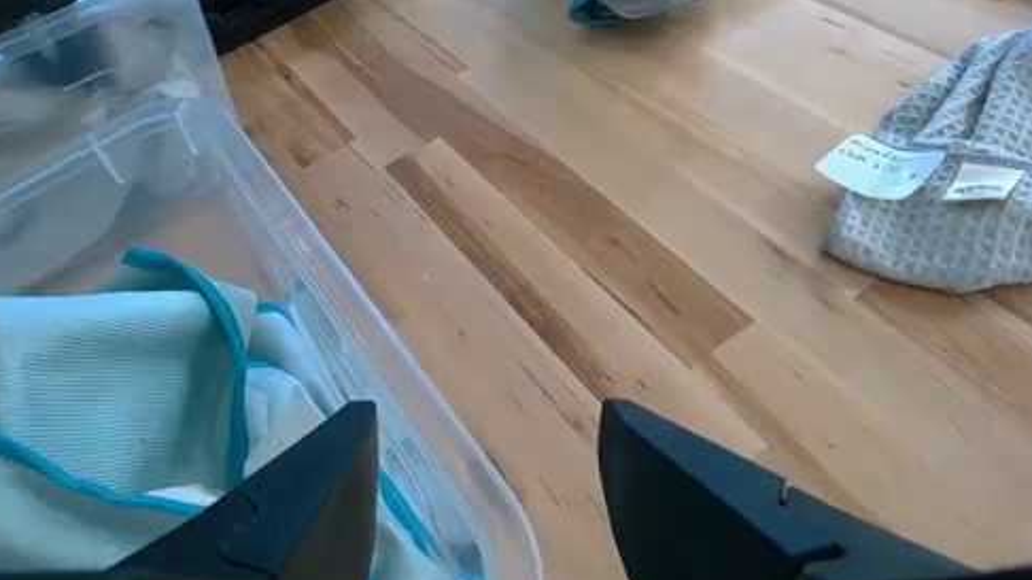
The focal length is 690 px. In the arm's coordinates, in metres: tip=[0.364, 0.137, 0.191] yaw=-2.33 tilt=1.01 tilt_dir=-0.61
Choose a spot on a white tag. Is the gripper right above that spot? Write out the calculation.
White tag: at (880, 171)
Going straight down, the gripper lands at: (542, 545)
Error right in the image ~ 0.179 m
Error up in the image ~ 0.215 m
Image right, in the arm's axes = (cos(yaw), sin(yaw)) = (cos(-2.33), sin(-2.33)) = (-0.688, -0.725)
Image up, in the arm's axes = (-sin(yaw), cos(yaw)) = (0.725, -0.688)
Move = error right * image right + error up * image up = 0.179 * (-0.688, -0.725) + 0.215 * (0.725, -0.688) = (0.033, -0.278) m
Goal = tip + move = (0.364, 0.137) + (0.033, -0.278) = (0.397, -0.141) m
Length of the move = sqrt(0.033**2 + (-0.278)**2) = 0.280 m
Lined up (within 0.02 m)? 0.280 >= 0.02, so no
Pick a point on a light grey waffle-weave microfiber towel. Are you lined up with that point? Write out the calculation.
Light grey waffle-weave microfiber towel: at (1003, 111)
Going straight down, the gripper lands at: (542, 545)
Error right in the image ~ 0.250 m
Error up in the image ~ 0.247 m
Image right, in the arm's axes = (cos(yaw), sin(yaw)) = (cos(-2.33), sin(-2.33)) = (-0.688, -0.725)
Image up, in the arm's axes = (-sin(yaw), cos(yaw)) = (0.725, -0.688)
Move = error right * image right + error up * image up = 0.250 * (-0.688, -0.725) + 0.247 * (0.725, -0.688) = (0.007, -0.351) m
Goal = tip + move = (0.364, 0.137) + (0.007, -0.351) = (0.371, -0.214) m
Length of the move = sqrt(0.007**2 + (-0.351)**2) = 0.351 m
Lined up (within 0.02 m)? 0.351 >= 0.02, so no
